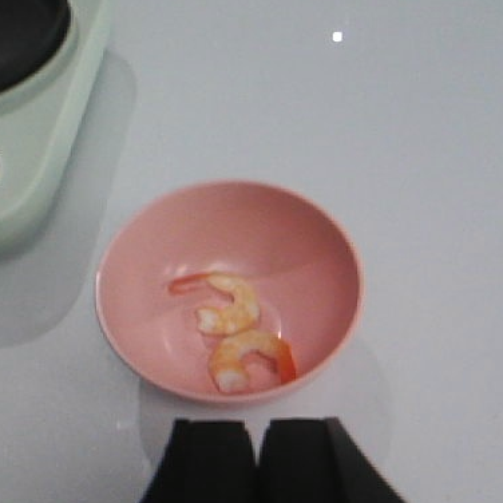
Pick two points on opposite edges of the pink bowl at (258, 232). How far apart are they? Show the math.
True size ~ 13.2 cm
Edge pixels: (96, 292), (361, 292)
Size in the image = 361 - 96 = 265 px
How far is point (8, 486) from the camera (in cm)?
33.7
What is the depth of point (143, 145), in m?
0.458
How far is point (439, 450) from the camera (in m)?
0.343
